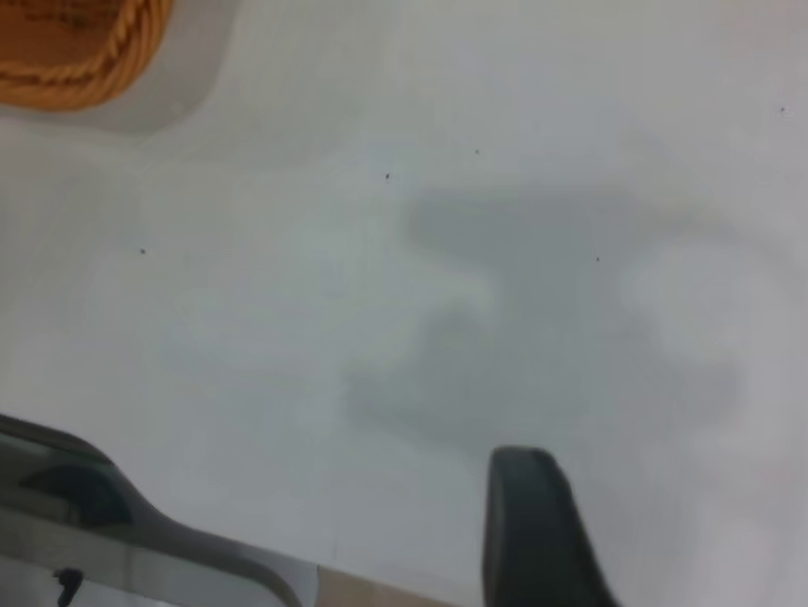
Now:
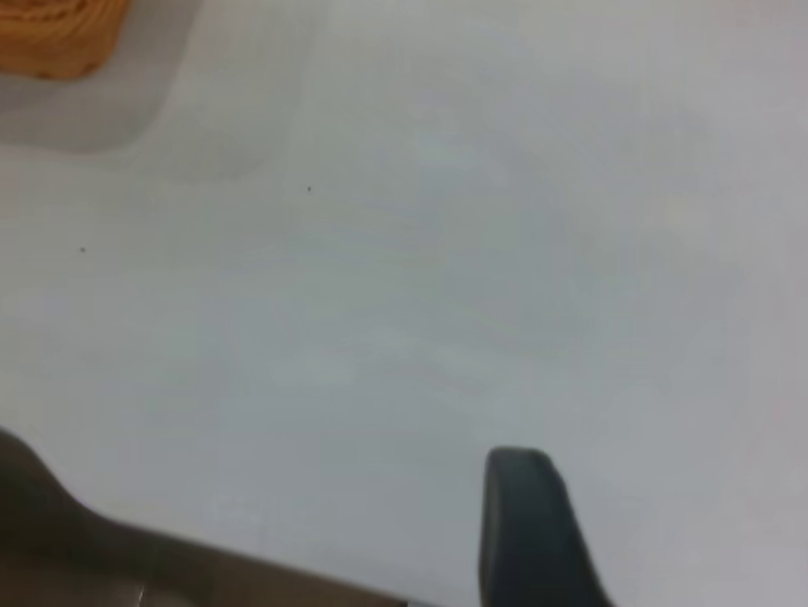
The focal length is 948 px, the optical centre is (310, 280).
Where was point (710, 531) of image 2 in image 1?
[789, 561]
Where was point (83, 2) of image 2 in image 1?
[109, 60]
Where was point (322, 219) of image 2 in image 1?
[400, 214]
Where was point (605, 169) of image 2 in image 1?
[743, 147]
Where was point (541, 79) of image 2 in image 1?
[679, 21]
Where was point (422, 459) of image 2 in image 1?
hidden
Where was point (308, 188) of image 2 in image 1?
[385, 175]
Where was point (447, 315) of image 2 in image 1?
[534, 328]
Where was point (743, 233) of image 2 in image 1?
out of view
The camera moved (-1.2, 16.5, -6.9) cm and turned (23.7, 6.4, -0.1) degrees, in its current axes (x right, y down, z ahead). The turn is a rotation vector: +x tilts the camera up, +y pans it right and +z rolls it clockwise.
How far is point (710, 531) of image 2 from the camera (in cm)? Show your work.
In image 1: (789, 561)
Lens distortion: small
Corrected for the turn = (789, 561) rotated by (-23.7, -6.4, 0.1) degrees = (758, 1048)
Shift in y = 1048 - 531 = 517 px
Pixels from centre = 1048 - 280 = 768 px
Depth = (focal length × move down - pixels from centre × move ahead) / shift = (948 × 16.5 - 768 × (-6.9)) / 517 = (15642 - (-5299.2)) / 517 = 20941.2 / 517 = 40.5 cm
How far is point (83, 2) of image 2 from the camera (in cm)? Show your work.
In image 1: (109, 60)
Lens distortion: small
Corrected for the turn = (109, 60) rotated by (-23.7, -6.4, 0.1) degrees = (-4, 457)
Shift in y = 457 - 2 = 455 px
Pixels from centre = 457 - 280 = 177 px
Depth = (focal length × move down - pixels from centre × move ahead) / shift = (948 × 16.5 - 177 × (-6.9)) / 455 = (15642 - (-1221.3)) / 455 = 16863.3 / 455 = 37.1 cm
